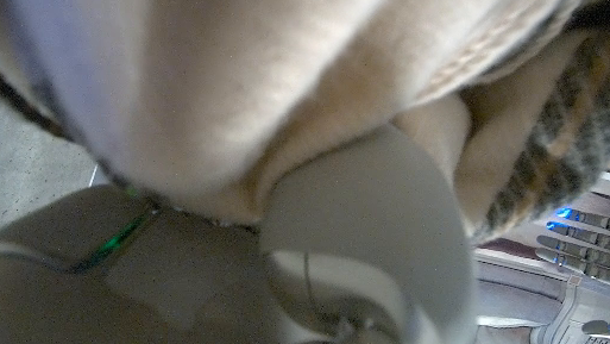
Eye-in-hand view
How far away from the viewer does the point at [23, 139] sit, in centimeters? Its depth is about 48 centimeters.
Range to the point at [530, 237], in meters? The depth is 0.78 meters.
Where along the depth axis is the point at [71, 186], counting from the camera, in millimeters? Looks like 650 millimeters.
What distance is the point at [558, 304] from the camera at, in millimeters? 827 millimeters or so.
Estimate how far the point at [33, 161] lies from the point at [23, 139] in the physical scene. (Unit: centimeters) Somewhere around 5 centimeters.
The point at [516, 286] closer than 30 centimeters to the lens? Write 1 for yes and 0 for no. 0
